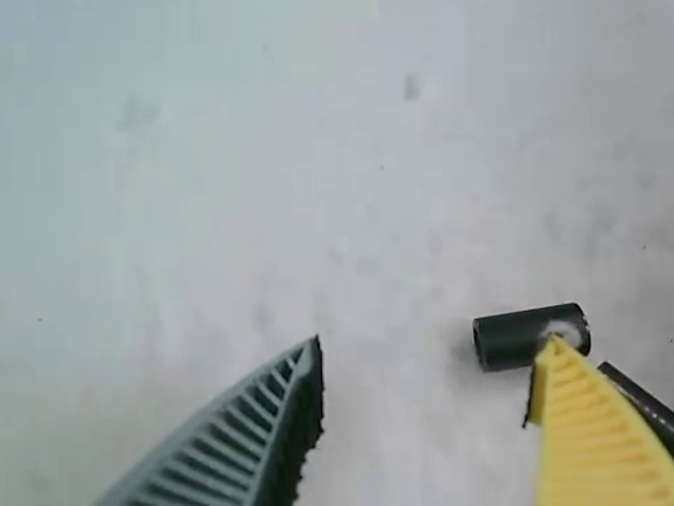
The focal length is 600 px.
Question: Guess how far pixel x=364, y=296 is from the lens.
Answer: 0.221 m

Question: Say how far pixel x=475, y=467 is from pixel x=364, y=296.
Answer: 0.069 m

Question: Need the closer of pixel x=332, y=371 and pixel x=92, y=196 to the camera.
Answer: pixel x=332, y=371

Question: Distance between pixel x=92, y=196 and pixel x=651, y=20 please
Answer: 0.276 m

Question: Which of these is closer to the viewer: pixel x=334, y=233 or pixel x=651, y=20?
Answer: pixel x=334, y=233

